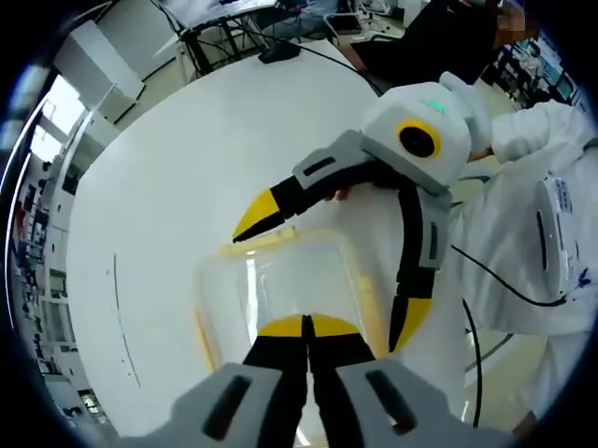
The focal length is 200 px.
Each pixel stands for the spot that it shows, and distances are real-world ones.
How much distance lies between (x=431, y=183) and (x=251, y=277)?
19.9cm

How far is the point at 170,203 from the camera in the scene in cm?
26.4

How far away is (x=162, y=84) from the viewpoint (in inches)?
77.15

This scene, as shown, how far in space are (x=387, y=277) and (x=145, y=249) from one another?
36.1 centimetres

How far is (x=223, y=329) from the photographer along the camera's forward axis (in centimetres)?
20.1

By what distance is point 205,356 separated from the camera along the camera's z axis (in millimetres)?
193

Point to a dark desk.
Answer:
[232, 15]

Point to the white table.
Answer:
(168,187)

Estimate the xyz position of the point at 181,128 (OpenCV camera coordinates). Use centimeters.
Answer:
(-25.2, -19.6, 31.6)

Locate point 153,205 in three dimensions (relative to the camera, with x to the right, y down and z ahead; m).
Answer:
(-0.262, -0.030, 0.271)

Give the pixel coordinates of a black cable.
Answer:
(511,289)

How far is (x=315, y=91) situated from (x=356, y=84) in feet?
0.252

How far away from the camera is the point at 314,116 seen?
26.5 centimetres

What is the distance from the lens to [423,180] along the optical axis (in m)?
0.115

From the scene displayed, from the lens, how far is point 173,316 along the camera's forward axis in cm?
21.3

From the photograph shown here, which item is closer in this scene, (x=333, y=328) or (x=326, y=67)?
(x=333, y=328)

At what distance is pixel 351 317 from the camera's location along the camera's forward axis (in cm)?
18.7

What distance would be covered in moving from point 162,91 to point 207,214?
10.541ft

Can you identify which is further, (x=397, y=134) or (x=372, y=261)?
(x=372, y=261)

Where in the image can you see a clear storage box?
(280,285)

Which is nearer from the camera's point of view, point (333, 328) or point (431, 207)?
point (333, 328)
